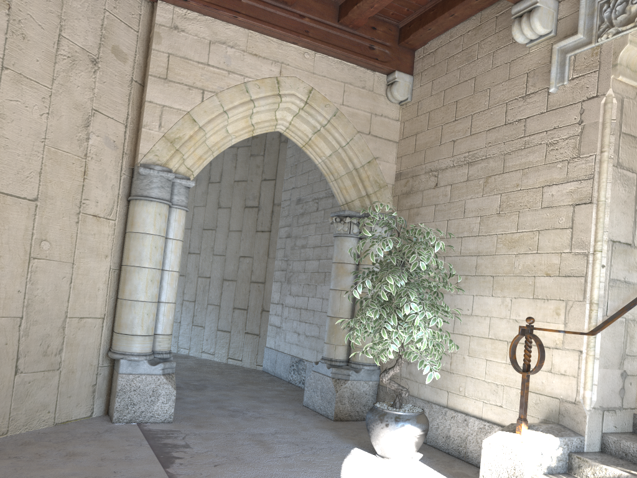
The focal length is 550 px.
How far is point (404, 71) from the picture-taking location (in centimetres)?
467

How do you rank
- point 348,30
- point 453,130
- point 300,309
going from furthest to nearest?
point 300,309 > point 348,30 > point 453,130

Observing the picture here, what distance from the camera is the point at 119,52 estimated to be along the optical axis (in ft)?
12.3

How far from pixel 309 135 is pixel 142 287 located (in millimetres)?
1863

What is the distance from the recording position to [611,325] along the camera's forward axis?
9.79 ft

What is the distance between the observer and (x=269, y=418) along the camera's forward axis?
429 cm

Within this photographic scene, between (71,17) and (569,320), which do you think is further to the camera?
(71,17)

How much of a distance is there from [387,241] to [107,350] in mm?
2100

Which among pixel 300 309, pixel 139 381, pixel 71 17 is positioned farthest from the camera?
pixel 300 309

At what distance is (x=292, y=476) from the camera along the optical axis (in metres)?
2.96

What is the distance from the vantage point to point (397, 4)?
14.3ft

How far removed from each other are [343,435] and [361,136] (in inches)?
94.6

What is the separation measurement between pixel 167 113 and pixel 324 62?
138cm

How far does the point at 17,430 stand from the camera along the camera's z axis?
3221mm

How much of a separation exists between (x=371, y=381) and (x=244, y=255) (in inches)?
128

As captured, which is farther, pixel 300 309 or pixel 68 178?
pixel 300 309

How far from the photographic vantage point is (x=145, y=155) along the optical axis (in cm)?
383

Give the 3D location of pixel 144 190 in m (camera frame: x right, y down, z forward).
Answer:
(-1.20, -0.51, 3.79)

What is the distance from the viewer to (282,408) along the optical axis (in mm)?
4711

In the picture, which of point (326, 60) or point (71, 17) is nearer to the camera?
point (71, 17)

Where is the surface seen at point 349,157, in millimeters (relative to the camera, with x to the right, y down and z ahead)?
(262, -892, 4602)

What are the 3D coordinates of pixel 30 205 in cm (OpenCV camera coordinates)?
(-167, -34, 319)

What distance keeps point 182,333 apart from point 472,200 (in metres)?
5.14
